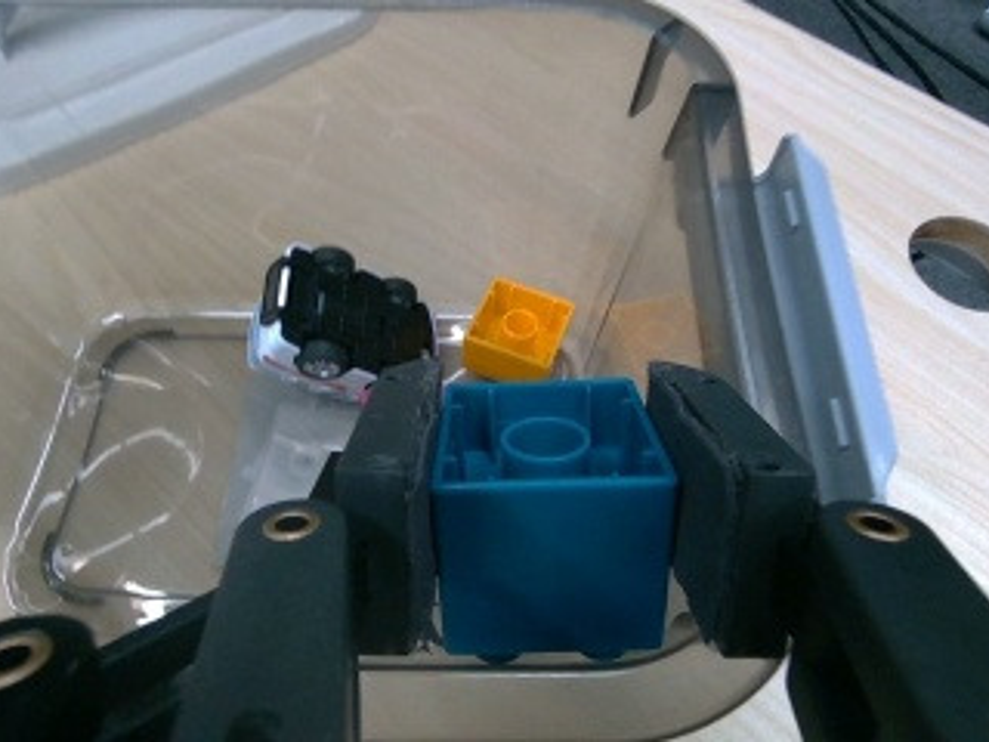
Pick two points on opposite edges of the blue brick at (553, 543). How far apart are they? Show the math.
Real size ≈ 3.8 cm
Endpoints: (553, 384), (553, 650)
Apparent size = 650 − 384 = 266 px
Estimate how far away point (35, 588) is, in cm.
22.5
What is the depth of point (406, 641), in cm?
7.7
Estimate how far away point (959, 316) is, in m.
0.276
